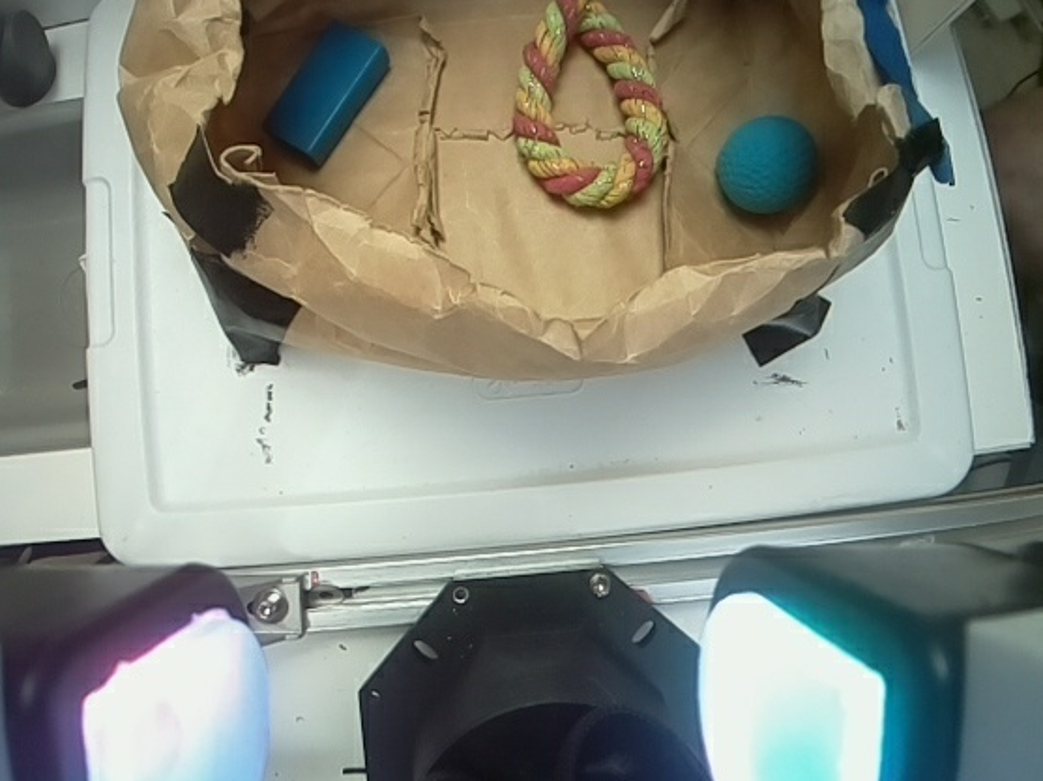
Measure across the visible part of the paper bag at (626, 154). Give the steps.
Real span ≈ 23.4 cm
Edges: (137, 154), (935, 154)
Apparent span = 935 - 137 = 798 px
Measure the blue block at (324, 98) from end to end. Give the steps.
Real span ≈ 6.3 cm
Edges: (292, 146), (366, 36)
Apparent span = √((366 - 292)² + (146 - 36)²) = 133 px
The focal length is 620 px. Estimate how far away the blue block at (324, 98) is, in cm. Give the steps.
Distance from the camera = focal length · real span / apparent span = 620 · 6.3 / 133 = 29.4 cm
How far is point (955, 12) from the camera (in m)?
0.255
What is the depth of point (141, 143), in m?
0.190
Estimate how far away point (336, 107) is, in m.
0.281
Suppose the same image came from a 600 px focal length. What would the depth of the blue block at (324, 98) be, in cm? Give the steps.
Distance from the camera = focal length · real span / apparent span = 600 · 6.3 / 133 = 28.4 cm
